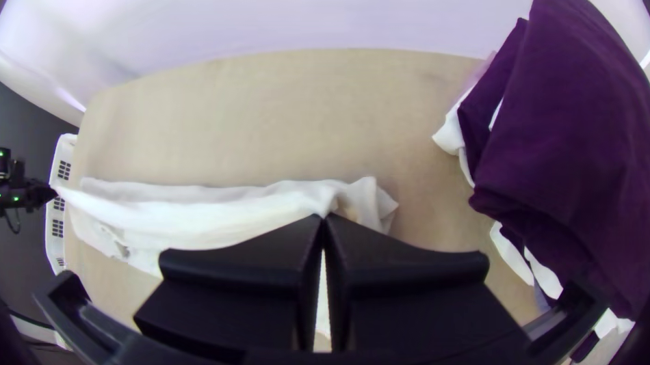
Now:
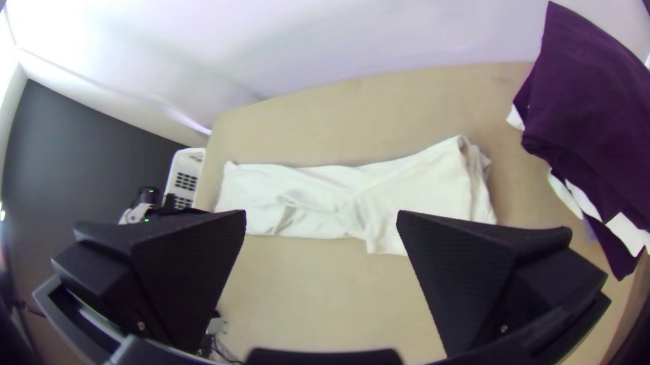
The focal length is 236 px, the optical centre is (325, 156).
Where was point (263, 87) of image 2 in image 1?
[133, 65]
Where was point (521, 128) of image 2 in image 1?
[458, 155]
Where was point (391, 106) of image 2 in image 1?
[253, 99]
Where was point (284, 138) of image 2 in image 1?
[130, 132]
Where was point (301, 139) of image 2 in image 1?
[145, 135]
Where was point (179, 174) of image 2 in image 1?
[62, 163]
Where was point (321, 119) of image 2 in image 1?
[168, 111]
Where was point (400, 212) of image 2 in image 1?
moved
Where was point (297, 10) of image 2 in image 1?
out of view
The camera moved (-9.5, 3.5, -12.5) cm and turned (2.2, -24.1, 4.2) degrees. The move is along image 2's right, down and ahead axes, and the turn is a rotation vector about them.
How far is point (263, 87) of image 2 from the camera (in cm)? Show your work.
Match in image 1: (133, 65)
Lens distortion: too large to triangulate
Estimated depth ~ 73.9 cm
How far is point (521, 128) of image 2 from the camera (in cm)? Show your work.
Match in image 1: (458, 155)
Lens distortion: too large to triangulate
Estimated depth ~ 25.5 cm
